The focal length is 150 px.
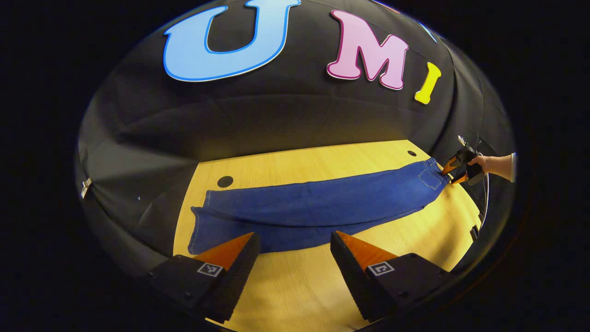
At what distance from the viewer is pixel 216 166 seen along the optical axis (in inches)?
20.37

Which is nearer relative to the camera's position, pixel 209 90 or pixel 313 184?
pixel 209 90

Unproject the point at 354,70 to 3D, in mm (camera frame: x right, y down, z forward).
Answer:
(172, -321, 308)

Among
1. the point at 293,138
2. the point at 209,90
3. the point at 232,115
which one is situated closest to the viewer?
the point at 209,90

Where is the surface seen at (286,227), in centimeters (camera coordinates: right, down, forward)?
(-1.7, 15.6, 31.9)

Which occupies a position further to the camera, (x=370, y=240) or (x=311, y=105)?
(x=311, y=105)

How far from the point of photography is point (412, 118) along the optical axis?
0.537 m

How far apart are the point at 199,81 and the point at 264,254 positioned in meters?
0.469

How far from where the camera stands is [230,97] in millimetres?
315

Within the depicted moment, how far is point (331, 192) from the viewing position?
1.338ft

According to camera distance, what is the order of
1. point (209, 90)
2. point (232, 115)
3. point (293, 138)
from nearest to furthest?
1. point (209, 90)
2. point (232, 115)
3. point (293, 138)

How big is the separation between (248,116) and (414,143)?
1014 mm

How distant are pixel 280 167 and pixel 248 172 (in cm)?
11.3

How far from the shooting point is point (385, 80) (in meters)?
0.345

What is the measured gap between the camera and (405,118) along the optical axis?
52.8cm

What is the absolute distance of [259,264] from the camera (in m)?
0.242

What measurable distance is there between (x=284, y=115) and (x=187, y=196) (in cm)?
43.3

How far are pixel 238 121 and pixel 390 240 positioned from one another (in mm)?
557

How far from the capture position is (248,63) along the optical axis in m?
0.242

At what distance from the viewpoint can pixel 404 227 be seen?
0.289 meters

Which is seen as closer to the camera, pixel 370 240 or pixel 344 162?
pixel 370 240

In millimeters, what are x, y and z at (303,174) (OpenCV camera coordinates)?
(28, 21, 480)

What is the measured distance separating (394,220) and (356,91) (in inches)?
17.72
